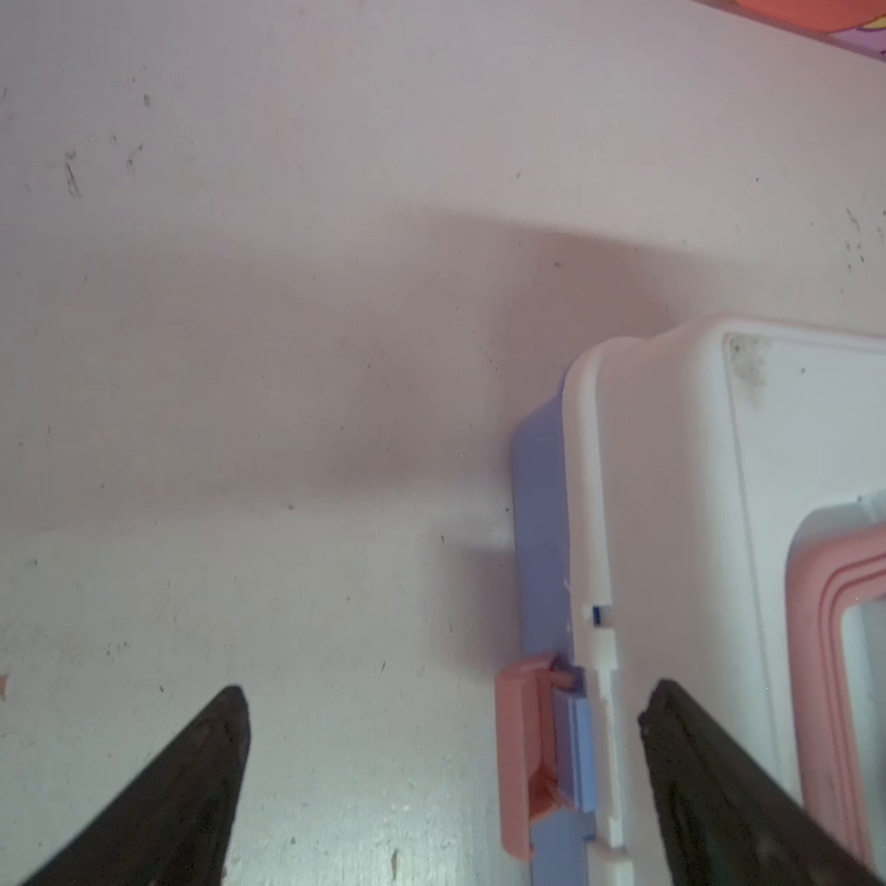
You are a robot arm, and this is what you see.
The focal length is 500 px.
Within 3.9 cm, is the end effector aimed at the pink latch at (525, 684)?
Answer:
No
Question for the scene: gripper goes 3 cm ahead in its facing direction — is the pink latch at (525, 684) still beyond it?
Answer:
Yes
Does the pink handle at (850, 570) lie left or right of the jaws?
Answer:
Right
